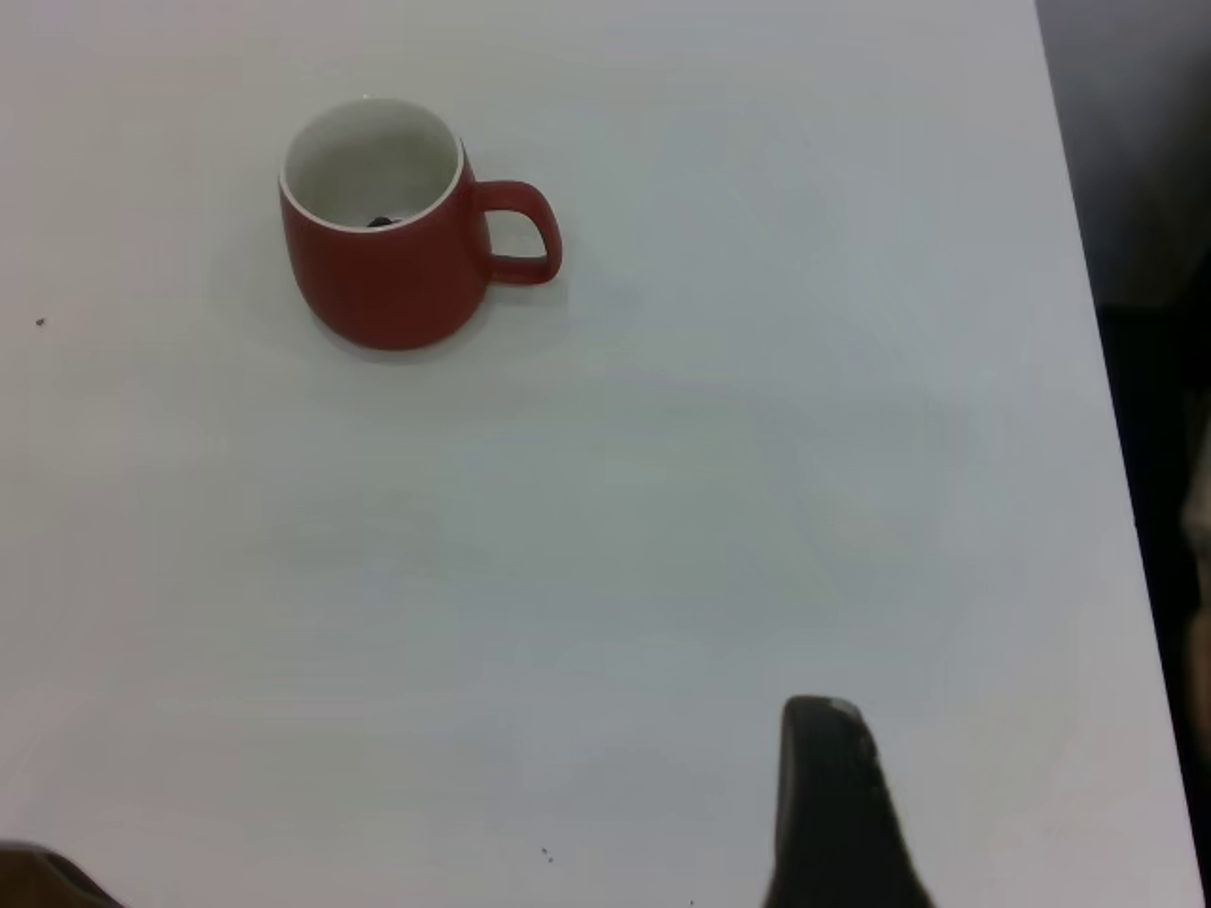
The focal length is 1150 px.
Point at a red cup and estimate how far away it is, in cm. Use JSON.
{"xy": [379, 248], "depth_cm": 48.9}
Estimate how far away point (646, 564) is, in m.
0.503
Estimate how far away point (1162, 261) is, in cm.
110.9
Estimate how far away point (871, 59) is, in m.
0.659
